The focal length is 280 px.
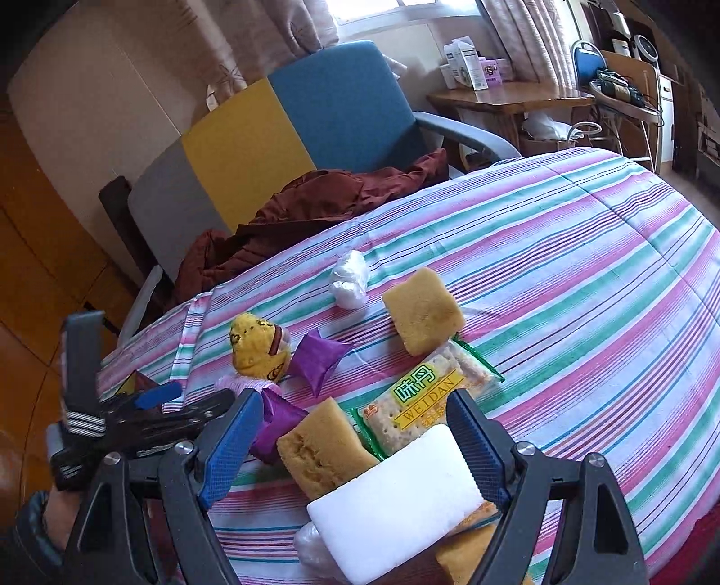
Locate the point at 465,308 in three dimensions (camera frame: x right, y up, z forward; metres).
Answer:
(0.105, 0.006, 0.245)

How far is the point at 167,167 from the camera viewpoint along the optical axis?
746 mm

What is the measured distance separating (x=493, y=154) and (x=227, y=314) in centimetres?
59.7

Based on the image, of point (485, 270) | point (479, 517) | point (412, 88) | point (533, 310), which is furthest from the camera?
point (412, 88)

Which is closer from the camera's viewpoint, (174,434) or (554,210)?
(174,434)

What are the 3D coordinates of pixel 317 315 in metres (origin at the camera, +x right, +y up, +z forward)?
(-0.041, -0.001, 0.318)

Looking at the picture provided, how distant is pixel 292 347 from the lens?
30.1cm

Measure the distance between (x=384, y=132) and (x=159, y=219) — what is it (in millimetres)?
893

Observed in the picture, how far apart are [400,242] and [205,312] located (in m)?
0.346

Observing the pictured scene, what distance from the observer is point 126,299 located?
115.3 cm

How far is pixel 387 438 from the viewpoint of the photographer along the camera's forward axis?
0.183m

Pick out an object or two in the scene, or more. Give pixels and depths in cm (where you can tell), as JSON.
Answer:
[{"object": "cluttered wooden desk", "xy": [508, 99]}, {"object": "white wad", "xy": [348, 279], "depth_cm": 29.0}, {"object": "white foam block", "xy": [400, 503], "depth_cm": 11.9}, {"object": "yellow sponge", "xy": [324, 450], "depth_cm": 17.8}, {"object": "Weidan cracker packet", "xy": [423, 400], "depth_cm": 18.9}]

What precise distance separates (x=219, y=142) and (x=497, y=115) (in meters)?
0.888

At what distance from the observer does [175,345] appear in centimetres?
41.5

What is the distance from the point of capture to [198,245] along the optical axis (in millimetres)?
587

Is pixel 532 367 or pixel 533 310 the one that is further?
pixel 533 310

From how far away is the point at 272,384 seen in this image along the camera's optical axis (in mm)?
240

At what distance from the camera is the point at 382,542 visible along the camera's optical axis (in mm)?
103
